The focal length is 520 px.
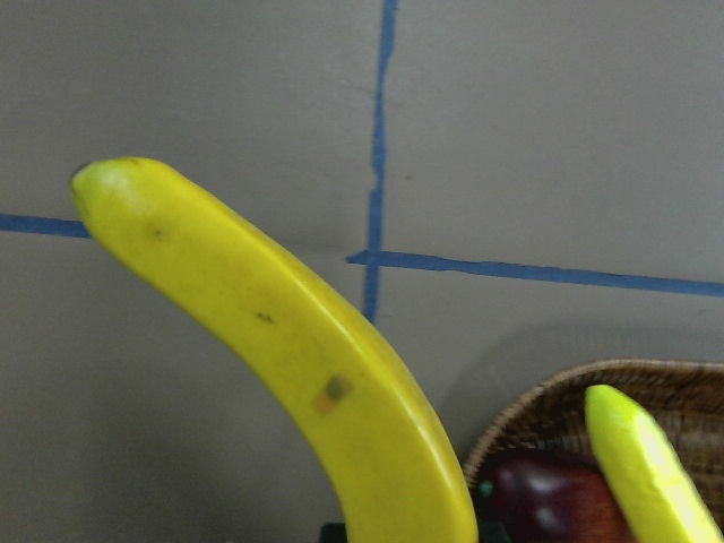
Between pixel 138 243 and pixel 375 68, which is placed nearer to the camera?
pixel 138 243

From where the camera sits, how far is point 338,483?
132 mm

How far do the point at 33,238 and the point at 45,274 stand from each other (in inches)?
0.92

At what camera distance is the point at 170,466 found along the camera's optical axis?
0.317 meters

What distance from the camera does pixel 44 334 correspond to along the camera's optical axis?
1.031 feet

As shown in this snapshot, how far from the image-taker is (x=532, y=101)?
1.208 ft

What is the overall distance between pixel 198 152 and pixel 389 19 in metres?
0.159

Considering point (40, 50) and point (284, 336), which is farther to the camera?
point (40, 50)

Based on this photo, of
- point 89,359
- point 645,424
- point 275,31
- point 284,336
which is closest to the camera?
point 284,336

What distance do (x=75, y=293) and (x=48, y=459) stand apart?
9.9cm

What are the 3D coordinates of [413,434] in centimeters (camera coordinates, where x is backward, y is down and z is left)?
(-12.8, 4.1, -1.2)

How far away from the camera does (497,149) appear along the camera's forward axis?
14.23 inches

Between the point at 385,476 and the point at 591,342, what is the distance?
27.3cm

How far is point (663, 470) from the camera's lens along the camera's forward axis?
0.737 ft

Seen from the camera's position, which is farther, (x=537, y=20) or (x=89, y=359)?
(x=537, y=20)

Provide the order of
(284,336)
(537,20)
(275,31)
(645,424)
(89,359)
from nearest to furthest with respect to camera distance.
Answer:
(284,336) → (645,424) → (89,359) → (275,31) → (537,20)

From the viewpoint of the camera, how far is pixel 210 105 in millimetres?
339

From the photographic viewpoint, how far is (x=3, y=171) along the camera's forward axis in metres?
0.319

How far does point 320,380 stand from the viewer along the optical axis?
5.17 inches

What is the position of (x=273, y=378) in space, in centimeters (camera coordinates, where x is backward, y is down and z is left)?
(-13.4, 2.8, 2.3)

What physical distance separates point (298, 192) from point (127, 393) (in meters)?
0.162

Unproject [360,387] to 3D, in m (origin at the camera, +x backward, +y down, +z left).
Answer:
(-0.130, 0.029, 0.001)

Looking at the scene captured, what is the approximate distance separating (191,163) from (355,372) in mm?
249
